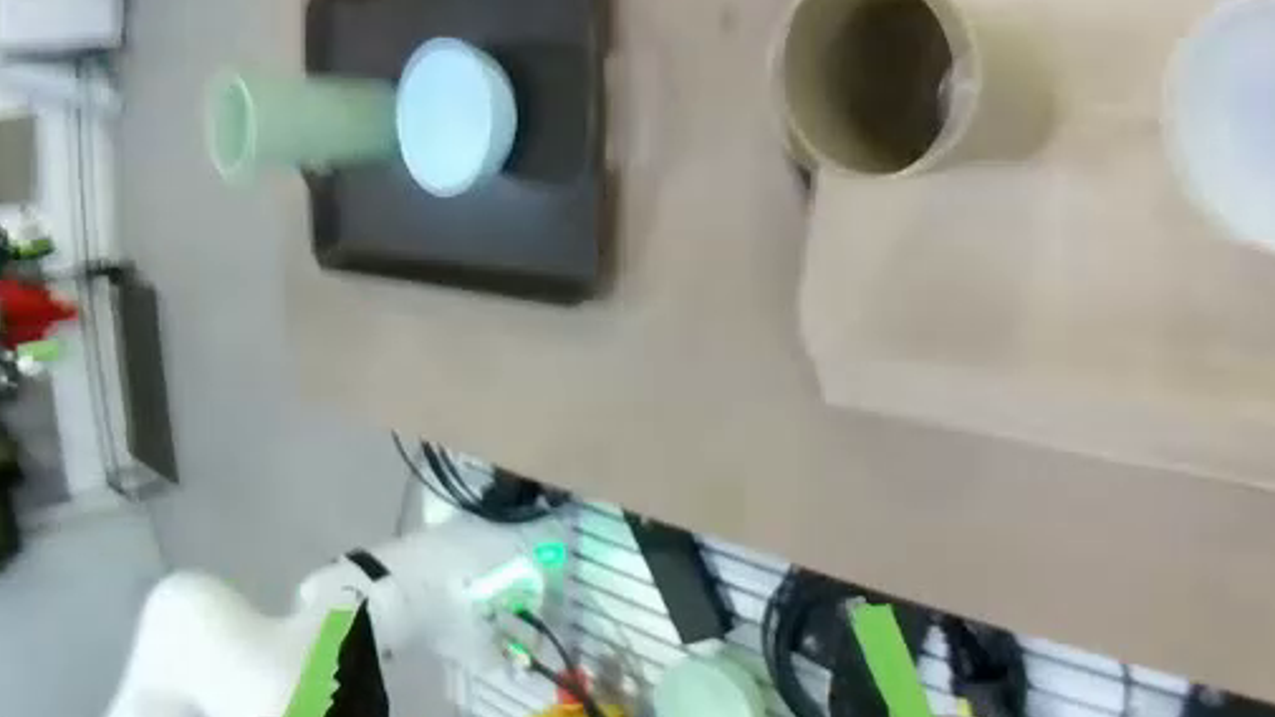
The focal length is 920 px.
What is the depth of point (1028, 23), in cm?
41.7
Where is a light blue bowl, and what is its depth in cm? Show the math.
Pixel: (458, 102)
Edge pixels: (456, 41), (456, 193)
Span in pixels = 193 − 41 = 152 px
Physical span ≈ 11.4 cm
Depth = focal length × physical span / span in pixels = 920 × 11.4 / 152 = 69.0 cm
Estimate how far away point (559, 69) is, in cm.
65.2
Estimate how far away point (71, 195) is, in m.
3.650
